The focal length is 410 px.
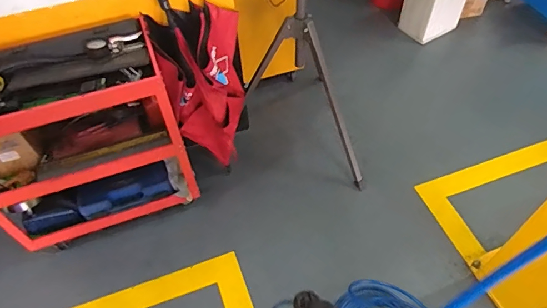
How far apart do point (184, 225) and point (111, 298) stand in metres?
0.418

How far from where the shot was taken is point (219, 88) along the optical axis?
1.542 m

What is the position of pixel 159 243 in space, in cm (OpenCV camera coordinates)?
(-51.0, 40.2, 182.7)

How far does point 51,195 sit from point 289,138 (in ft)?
3.462

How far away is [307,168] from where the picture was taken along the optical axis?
6.392 feet

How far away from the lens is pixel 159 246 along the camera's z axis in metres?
1.822

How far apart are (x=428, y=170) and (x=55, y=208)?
6.069ft

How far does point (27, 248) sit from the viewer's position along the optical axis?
5.568 ft

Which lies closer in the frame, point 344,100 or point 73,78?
point 73,78

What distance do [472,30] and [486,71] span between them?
0.927 feet

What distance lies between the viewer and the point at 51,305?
5.707 ft

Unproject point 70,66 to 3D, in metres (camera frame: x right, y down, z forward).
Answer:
(-0.635, -0.272, 1.306)

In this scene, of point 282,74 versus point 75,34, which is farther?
point 282,74

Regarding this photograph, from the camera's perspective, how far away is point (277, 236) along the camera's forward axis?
189.6cm

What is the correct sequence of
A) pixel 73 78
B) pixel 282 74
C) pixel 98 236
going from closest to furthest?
pixel 73 78
pixel 98 236
pixel 282 74

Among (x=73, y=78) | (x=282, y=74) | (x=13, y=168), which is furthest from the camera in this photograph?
(x=282, y=74)

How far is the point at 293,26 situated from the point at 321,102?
64.9 cm

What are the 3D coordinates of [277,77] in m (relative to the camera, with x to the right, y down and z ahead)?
(0.026, -0.419, 2.257)

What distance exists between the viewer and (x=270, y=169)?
1.965 meters

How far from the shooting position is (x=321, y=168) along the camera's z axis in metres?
1.936

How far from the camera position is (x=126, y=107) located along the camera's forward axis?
160.3 centimetres

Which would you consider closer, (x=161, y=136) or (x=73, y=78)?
(x=73, y=78)

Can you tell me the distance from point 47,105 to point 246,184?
0.944 m
